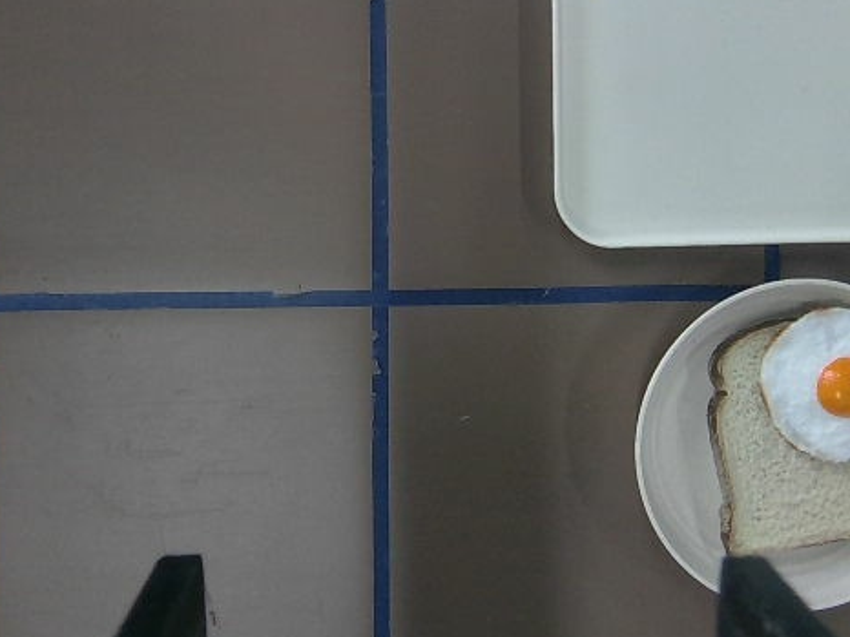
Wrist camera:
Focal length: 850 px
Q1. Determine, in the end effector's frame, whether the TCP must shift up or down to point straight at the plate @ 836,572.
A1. It's down.

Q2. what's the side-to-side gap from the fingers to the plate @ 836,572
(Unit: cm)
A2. 25.4 cm right, roughly.

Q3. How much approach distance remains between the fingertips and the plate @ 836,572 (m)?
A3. 0.334 m forward.

